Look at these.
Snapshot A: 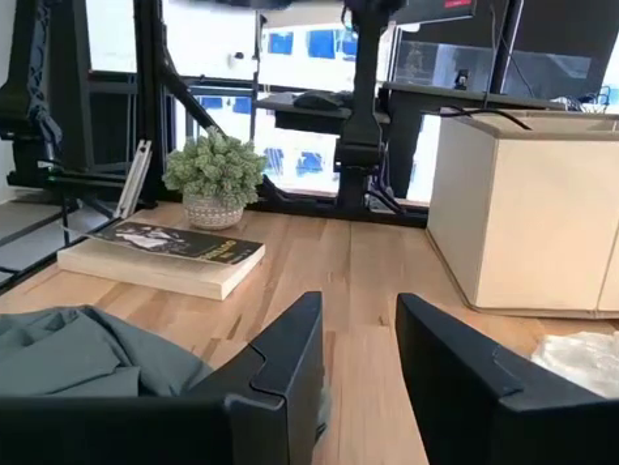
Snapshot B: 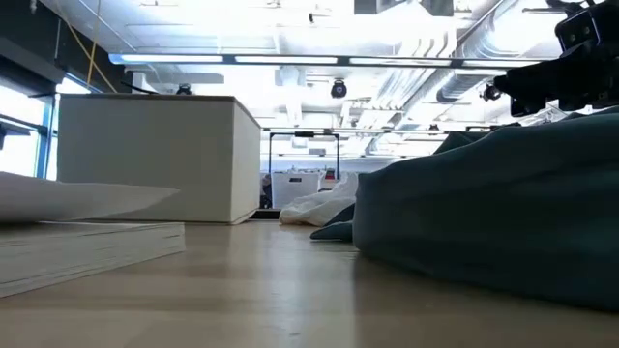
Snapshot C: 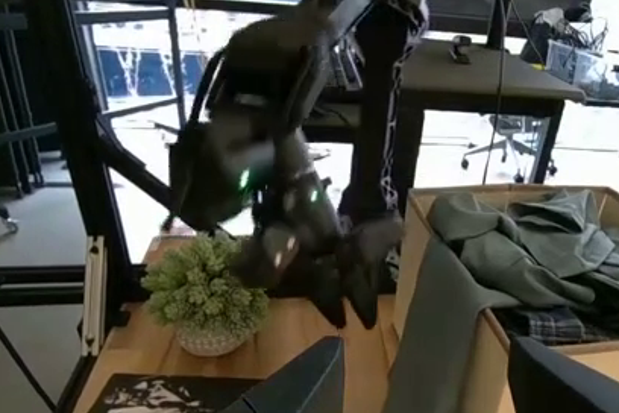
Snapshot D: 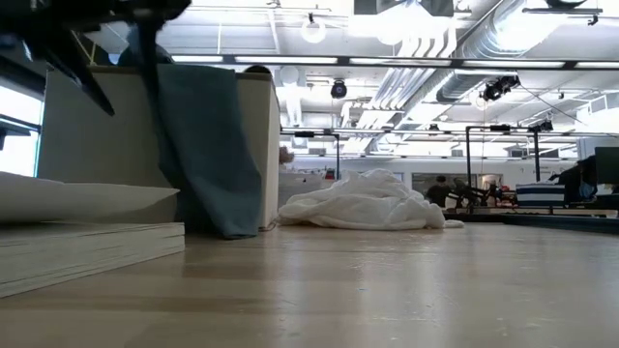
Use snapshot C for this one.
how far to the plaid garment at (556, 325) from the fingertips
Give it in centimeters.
31.4
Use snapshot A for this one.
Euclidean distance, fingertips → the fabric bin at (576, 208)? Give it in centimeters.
37.2
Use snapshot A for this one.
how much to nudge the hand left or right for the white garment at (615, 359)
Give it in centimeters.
22.3 right
